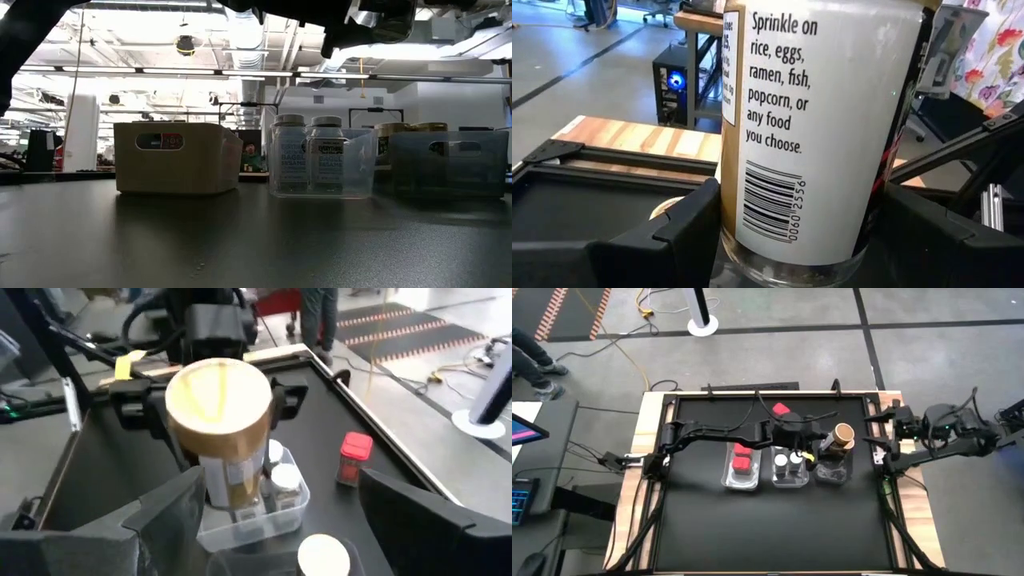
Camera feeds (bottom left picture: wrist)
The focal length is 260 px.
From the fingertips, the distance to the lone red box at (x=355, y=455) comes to 38.2 centimeters.
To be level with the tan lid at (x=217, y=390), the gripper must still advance 4.6 centimeters.
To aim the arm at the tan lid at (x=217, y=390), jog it 3.3 centimeters left and 2.8 centimeters up.
